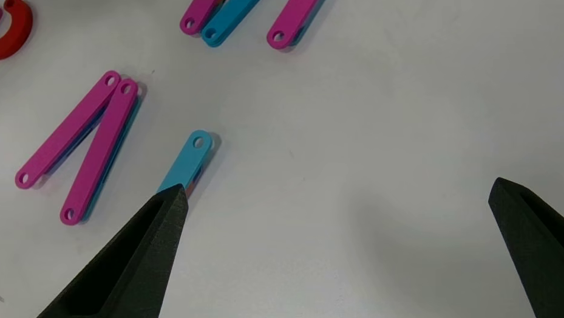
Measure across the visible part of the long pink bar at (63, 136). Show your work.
Real size: about 13.0 cm
Opposite edges: (18, 187), (119, 74)
Apparent size = sqrt((119 - 18)^2 + (187 - 74)^2) = 152 px
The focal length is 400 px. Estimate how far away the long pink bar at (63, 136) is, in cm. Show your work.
Depth = focal length * real size / apparent size = 400 * 13.0 / 152 = 34.2 cm
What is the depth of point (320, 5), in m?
0.308
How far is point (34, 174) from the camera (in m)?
0.333
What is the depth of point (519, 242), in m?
0.104
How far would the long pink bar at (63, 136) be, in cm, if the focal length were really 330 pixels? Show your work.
Depth = focal length * real size / apparent size = 330 * 13.0 / 152 = 28.2 cm
